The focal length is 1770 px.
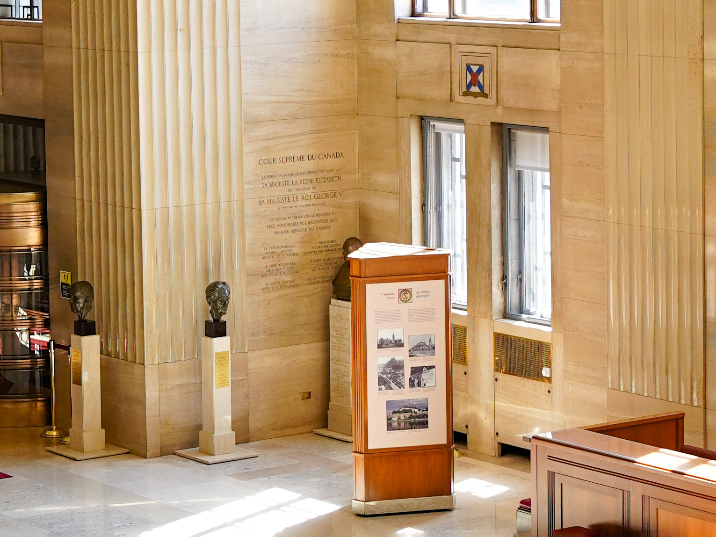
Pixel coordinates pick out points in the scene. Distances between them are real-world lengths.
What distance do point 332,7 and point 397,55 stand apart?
2.33ft

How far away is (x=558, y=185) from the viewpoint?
42.2 feet

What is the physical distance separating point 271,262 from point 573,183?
271 centimetres

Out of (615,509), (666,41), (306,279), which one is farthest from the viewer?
(306,279)

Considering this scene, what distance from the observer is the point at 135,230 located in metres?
13.4

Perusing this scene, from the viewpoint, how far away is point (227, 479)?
1295 centimetres

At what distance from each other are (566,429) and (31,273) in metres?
5.56

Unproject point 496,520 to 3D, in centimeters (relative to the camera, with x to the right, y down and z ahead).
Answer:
(90, 165, 1175)

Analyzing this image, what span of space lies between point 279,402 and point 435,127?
255cm

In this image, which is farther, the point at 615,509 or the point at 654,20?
the point at 654,20

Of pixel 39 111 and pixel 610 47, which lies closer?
pixel 610 47

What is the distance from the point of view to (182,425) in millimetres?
13760

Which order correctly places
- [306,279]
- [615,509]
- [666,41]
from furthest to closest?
[306,279], [666,41], [615,509]

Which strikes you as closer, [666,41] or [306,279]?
[666,41]

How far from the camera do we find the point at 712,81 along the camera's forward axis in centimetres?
1158

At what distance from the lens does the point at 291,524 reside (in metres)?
11.7

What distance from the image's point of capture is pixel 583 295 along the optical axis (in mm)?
12751

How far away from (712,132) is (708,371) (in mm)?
1567

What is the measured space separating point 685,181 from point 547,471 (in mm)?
2542

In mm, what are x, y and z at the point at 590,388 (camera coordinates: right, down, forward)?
(1640, 848, 12812)

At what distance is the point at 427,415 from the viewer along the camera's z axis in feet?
39.0

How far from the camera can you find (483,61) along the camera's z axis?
13.2 m

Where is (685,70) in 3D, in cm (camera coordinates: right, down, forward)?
(210, -128, 1168)
